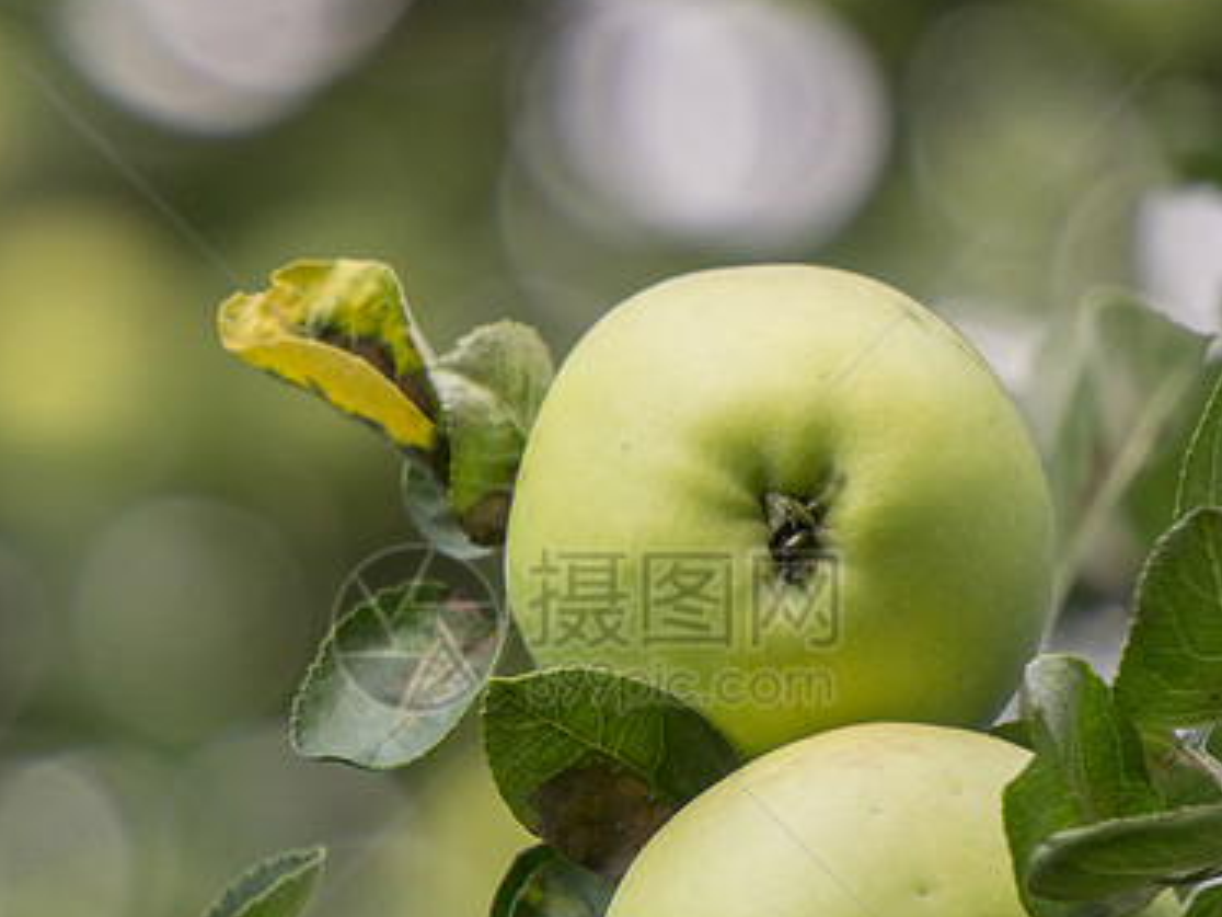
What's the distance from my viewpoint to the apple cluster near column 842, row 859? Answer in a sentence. Looking through the camera, the apple cluster near column 842, row 859 is about 45.0 cm away.
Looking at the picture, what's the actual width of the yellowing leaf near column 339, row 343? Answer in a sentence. The true width of the yellowing leaf near column 339, row 343 is 1.9 cm.
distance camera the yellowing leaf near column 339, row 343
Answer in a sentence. Measured from the camera, the yellowing leaf near column 339, row 343 is 50.2 cm away.
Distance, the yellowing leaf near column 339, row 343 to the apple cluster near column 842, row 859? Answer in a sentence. The direct distance between the yellowing leaf near column 339, row 343 and the apple cluster near column 842, row 859 works out to 10.5 cm.
